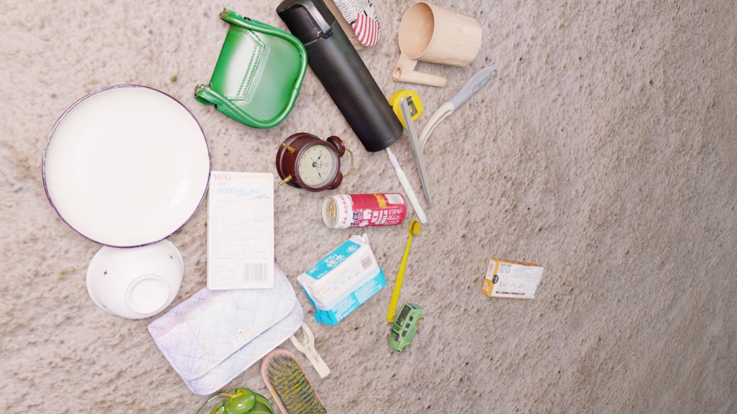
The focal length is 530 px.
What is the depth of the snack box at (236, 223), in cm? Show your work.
Edge pixels: (240, 172), (240, 288)
Actual size ≈ 15.6 cm
Apparent size = 288 - 172 = 116 px
Depth = focal length · actual size / apparent size = 530 · 15.6 / 116 = 71.3 cm
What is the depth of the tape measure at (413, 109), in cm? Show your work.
Edge pixels: (398, 90), (416, 120)
Actual size ≈ 5.6 cm
Apparent size = √((416 - 398)² + (120 - 90)²) = 35 px
Depth = focal length · actual size / apparent size = 530 · 5.6 / 35 = 84.8 cm
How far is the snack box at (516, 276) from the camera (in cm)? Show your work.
Edge pixels: (484, 276), (539, 283)
Actual size ≈ 11.6 cm
Apparent size = √((539 - 484)² + (283 - 276)²) = 55 px
Depth = focal length · actual size / apparent size = 530 · 11.6 / 55 = 111.8 cm
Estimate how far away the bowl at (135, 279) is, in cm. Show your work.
Edge pixels: (86, 278), (182, 278)
Actual size ≈ 12.1 cm
Apparent size = 182 - 86 = 96 px
Depth = focal length · actual size / apparent size = 530 · 12.1 / 96 = 66.8 cm
